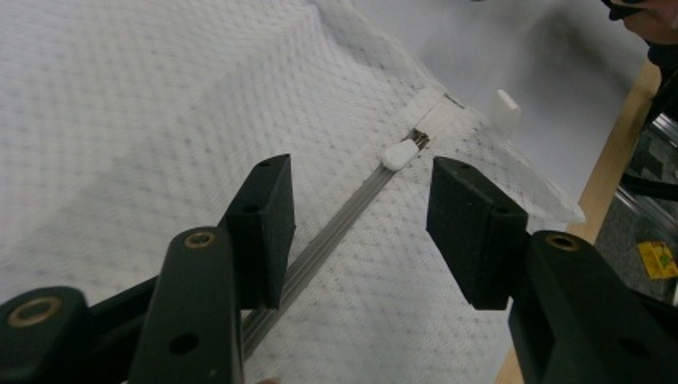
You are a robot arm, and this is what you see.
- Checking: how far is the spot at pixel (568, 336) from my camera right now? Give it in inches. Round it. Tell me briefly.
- Looks like 2 inches.
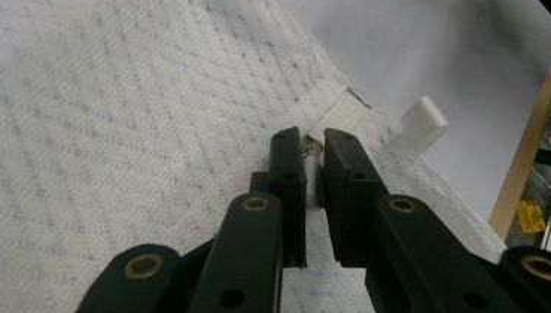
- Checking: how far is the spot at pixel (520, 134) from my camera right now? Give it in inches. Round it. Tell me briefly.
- Looks like 7 inches.
